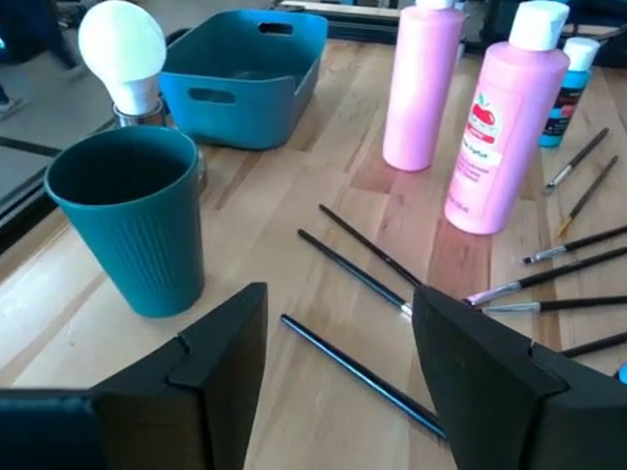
1. In this picture, how far from the camera is the brushes at (358, 272)?
308 mm.
2. How far does point (446, 367) lie from the point of view of this shot?
87 mm.
3. please estimate depth for point (234, 192)
386 mm.
4. Say the depth of point (559, 442).
56 mm.
5. Which lies at the greater depth: point (140, 127) or point (594, 222)?
Point (594, 222).
6. Seen from the camera, which is farther off, point (353, 152) or point (551, 266)?
Point (353, 152).
